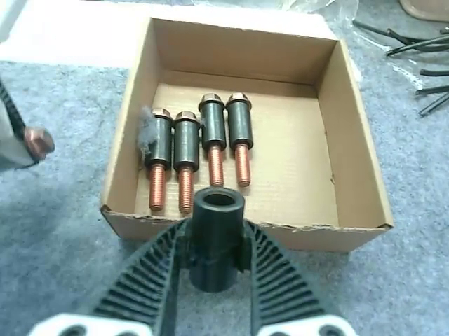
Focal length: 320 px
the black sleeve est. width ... 2.0 centimeters
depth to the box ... 21.5 centimeters
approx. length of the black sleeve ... 3.8 centimeters
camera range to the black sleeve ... 10.3 centimeters
